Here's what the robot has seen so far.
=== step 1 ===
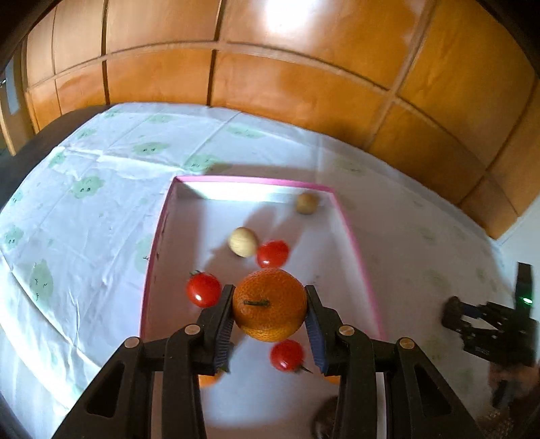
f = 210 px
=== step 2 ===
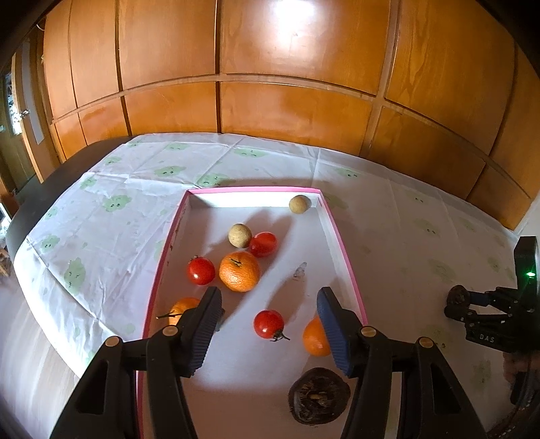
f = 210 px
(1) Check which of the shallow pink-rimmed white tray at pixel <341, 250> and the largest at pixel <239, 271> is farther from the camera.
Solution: the shallow pink-rimmed white tray
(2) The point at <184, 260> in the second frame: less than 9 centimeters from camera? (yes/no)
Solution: no
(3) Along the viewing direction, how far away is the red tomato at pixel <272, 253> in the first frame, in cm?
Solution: approx. 18 centimeters
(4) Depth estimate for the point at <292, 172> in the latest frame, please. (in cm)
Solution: approx. 36 centimeters
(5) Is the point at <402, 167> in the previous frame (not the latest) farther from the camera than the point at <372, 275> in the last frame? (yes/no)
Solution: yes
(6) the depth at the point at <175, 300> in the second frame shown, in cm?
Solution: approx. 19 centimeters
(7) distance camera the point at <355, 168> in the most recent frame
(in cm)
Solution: approx. 40 centimeters
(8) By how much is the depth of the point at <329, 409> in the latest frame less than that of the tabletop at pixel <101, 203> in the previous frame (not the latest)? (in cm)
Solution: 9 centimeters
